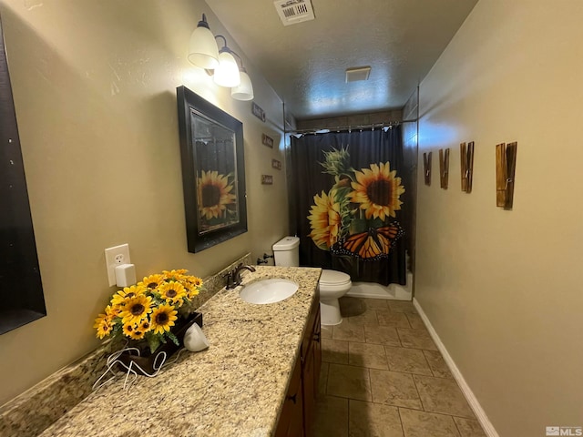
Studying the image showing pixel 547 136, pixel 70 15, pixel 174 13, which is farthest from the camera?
pixel 174 13

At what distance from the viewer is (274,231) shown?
2.32 m

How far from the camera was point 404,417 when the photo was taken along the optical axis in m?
1.36

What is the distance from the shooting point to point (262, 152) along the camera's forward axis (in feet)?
6.76

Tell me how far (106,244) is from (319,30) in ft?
5.57

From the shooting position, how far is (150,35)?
918mm

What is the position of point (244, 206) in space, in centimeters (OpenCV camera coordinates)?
(-32, -8, 163)

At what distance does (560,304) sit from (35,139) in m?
1.66

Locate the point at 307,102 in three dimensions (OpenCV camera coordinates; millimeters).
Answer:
(183, -1333, 2711)

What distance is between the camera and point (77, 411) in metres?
0.59

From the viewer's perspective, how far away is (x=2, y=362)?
0.51 metres

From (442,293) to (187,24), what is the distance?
2.41 m

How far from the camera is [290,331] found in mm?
877

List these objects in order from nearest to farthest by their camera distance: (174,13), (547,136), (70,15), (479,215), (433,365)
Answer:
(70,15)
(547,136)
(174,13)
(479,215)
(433,365)

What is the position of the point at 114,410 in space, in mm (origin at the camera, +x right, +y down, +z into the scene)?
(-440, 476, 587)

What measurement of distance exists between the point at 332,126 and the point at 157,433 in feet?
11.1

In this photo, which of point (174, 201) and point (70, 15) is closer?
point (70, 15)

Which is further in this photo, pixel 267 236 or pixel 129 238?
pixel 267 236

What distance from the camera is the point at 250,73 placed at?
1867mm

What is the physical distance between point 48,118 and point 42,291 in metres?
0.43

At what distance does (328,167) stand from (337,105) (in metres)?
0.78

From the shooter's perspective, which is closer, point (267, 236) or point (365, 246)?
point (267, 236)

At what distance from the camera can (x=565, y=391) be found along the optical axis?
0.82 meters
